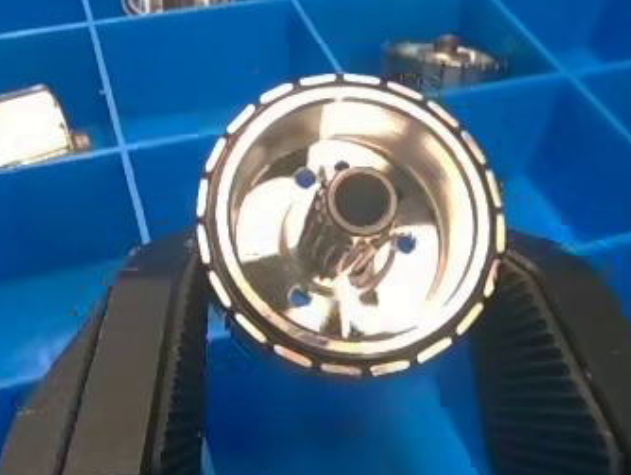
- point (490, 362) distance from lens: 9.2 centimetres.
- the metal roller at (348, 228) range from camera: 8.1 centimetres.
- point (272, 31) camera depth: 20.0 centimetres.
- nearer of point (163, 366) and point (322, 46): Point (163, 366).
